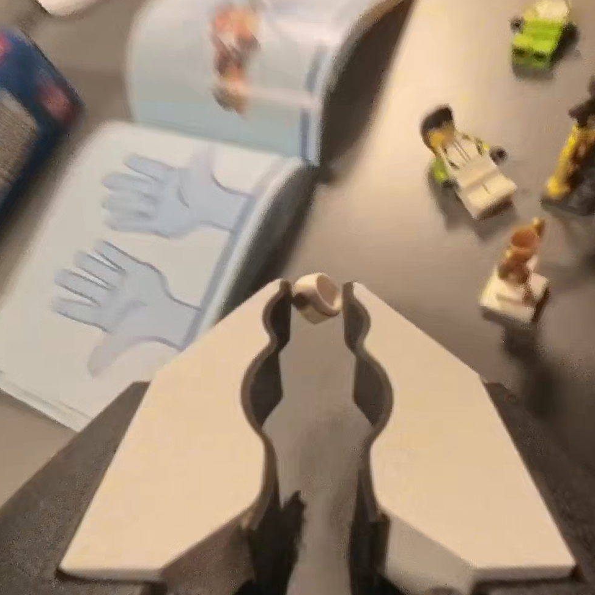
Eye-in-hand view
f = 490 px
In this image, the depth of the spot at (425, 364) is roughly 10 cm.
In this image, the depth of the spot at (399, 265) is roughly 18 cm.
In this image, the depth of the spot at (513, 178) is roughly 18 cm.
In this image, the depth of the spot at (512, 339) is roughly 15 cm.
In this image, the depth of the spot at (60, 162) is roughly 27 cm.
In this image, the depth of the spot at (184, 148) is roughly 22 cm.
